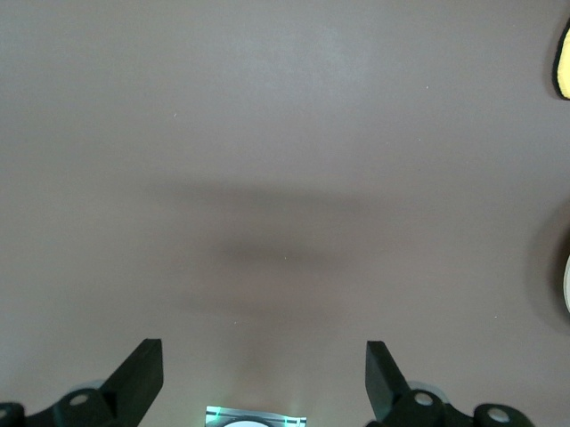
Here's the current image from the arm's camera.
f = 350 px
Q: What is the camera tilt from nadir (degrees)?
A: 16°.
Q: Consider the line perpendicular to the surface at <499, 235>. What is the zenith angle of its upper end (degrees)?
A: 0°.
